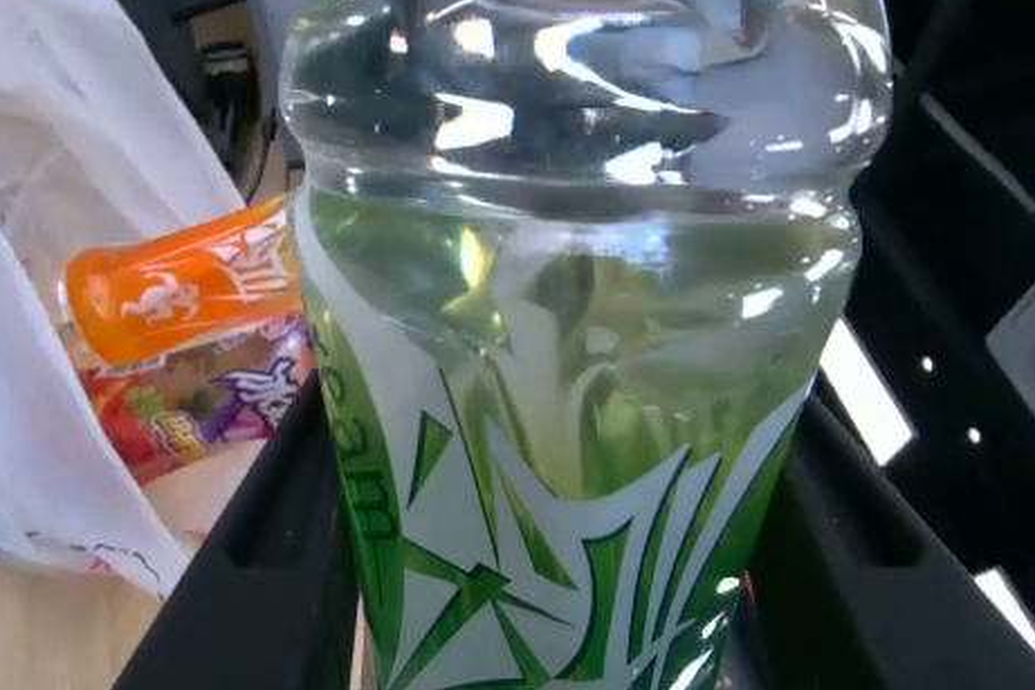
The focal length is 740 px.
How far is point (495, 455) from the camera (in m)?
0.076
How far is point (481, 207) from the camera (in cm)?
7.2
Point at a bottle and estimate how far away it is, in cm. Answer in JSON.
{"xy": [521, 320], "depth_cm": 7.1}
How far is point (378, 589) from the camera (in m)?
0.091
